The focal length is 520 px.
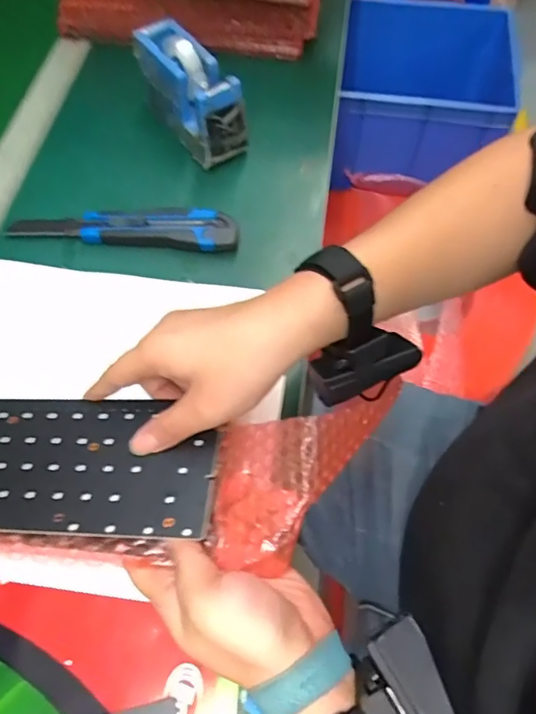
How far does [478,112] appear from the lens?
1.133 m

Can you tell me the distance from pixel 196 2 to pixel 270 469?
529 millimetres

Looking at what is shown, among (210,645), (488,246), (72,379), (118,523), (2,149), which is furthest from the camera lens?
(2,149)

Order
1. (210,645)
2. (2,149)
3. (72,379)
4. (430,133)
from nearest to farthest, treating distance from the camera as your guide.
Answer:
(210,645) < (72,379) < (2,149) < (430,133)

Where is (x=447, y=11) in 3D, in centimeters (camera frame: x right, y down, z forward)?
(47.6, -91.7, 136.5)

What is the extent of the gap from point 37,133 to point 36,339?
24.9 cm

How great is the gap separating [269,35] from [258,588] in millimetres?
586

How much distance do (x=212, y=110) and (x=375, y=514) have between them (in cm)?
40.6

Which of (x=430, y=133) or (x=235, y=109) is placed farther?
(x=430, y=133)

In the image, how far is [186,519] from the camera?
307mm

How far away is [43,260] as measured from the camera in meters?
0.459

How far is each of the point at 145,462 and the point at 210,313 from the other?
105 millimetres

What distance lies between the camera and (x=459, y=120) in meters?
1.157

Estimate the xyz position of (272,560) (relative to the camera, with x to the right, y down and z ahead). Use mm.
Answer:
(3, 123, 310)

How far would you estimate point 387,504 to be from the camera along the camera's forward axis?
1.574ft

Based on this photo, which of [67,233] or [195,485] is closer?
[195,485]

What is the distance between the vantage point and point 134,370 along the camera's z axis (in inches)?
12.68

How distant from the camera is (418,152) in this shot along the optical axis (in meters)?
1.253

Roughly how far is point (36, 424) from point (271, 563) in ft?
0.618

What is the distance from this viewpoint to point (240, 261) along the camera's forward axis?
0.467 metres

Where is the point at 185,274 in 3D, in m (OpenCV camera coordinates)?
(-0.073, -0.073, 0.453)

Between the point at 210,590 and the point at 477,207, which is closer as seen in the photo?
the point at 210,590

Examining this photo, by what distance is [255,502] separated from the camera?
0.320 meters
